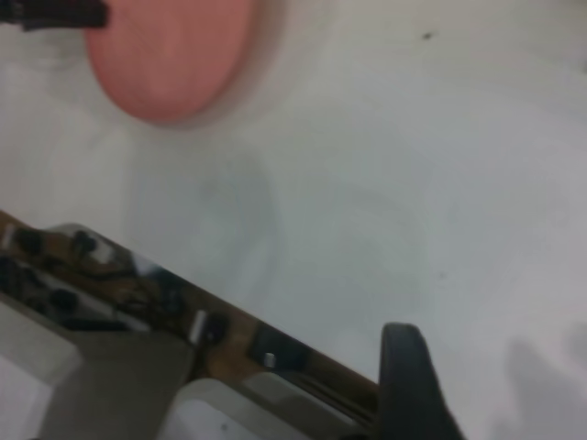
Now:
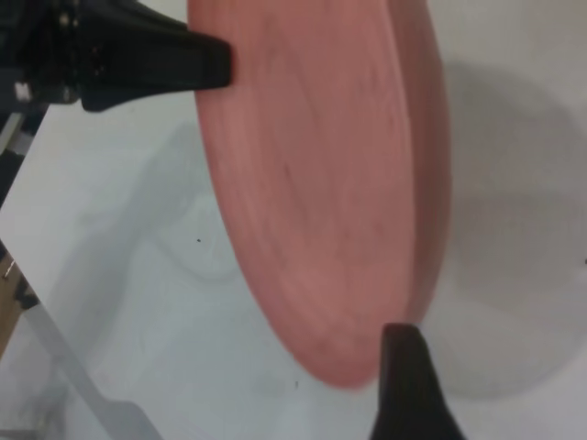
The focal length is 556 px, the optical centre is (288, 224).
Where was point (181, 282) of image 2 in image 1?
[104, 121]
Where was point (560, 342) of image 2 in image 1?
[416, 92]
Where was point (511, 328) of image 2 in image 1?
[384, 91]
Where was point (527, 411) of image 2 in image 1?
[398, 138]
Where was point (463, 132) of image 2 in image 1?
out of view
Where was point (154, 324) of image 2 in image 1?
[82, 159]
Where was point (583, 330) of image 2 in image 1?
[429, 81]
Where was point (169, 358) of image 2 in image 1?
[104, 182]
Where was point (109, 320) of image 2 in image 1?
[29, 168]
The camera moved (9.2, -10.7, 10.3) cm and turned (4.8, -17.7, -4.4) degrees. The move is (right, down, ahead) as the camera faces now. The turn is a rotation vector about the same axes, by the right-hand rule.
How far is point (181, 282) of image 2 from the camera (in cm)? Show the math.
Same point in image 1: (104, 121)
Lens distortion: small
With the camera's turn undone = (104, 121) rotated by (-4.8, 17.7, 4.4) degrees = (289, 166)
Shift in y = 166 - 282 = -116 px
Pixels from centre = 166 - 224 = -58 px
Depth = (focal length * move down - pixels from centre * move ahead) / shift = (556 * (-10.7) - (-58) * 10.3) / (-116) = (-5949.2 - (-597.4)) / (-116) = -5351.8 / (-116) = 46.1 cm
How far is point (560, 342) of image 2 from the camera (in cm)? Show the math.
Same point in image 1: (416, 92)
Lens distortion: small
With the camera's turn undone = (416, 92) rotated by (-4.8, 17.7, 4.4) degrees = (623, 145)
Shift in y = 145 - 342 = -197 px
Pixels from centre = 145 - 224 = -79 px
Depth = (focal length * move down - pixels from centre * move ahead) / shift = (556 * (-10.7) - (-79) * 10.3) / (-197) = (-5949.2 - (-813.7)) / (-197) = -5135.5 / (-197) = 26.1 cm
